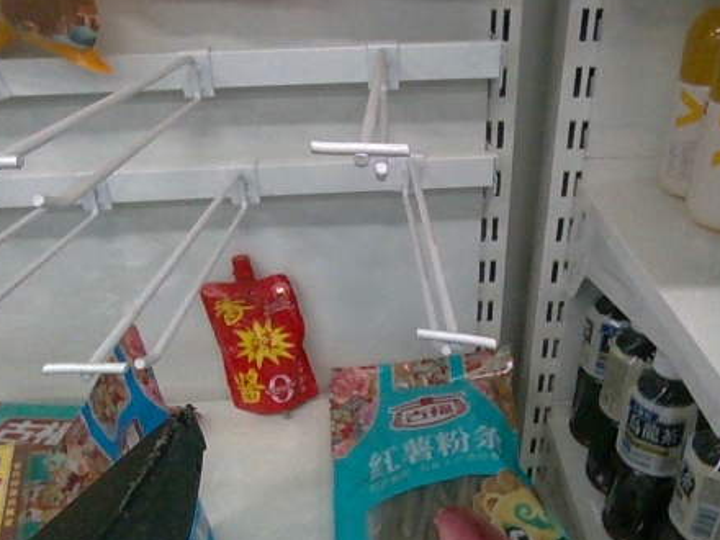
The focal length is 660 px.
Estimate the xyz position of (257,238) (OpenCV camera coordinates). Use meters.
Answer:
(-0.097, -0.030, 0.646)

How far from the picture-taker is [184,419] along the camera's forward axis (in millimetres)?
96

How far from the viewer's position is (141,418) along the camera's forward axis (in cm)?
45.7

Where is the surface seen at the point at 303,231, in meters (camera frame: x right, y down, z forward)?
(-0.054, -0.037, 0.645)

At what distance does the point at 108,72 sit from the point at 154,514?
0.50 metres

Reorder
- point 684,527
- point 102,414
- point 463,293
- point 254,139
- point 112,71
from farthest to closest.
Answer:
1. point 463,293
2. point 254,139
3. point 112,71
4. point 684,527
5. point 102,414

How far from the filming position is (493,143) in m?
0.62

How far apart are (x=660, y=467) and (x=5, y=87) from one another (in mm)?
618

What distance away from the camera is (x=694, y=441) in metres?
0.47

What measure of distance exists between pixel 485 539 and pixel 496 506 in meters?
0.04

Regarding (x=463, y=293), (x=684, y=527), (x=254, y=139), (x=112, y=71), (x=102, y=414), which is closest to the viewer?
(x=102, y=414)

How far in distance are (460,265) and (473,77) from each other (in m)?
0.20

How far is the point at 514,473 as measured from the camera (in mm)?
554

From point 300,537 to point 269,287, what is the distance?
0.24 m

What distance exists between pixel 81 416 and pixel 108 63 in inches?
11.51

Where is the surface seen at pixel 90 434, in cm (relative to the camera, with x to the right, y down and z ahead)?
(-15.5, 9.6, 39.1)

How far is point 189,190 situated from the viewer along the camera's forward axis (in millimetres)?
593

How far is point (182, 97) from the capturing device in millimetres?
567

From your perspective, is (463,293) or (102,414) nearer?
(102,414)

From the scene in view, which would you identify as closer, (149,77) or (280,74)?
(149,77)

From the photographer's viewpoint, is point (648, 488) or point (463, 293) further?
point (463, 293)

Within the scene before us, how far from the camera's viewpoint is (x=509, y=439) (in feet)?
1.98

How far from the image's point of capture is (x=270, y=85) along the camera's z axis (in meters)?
0.57
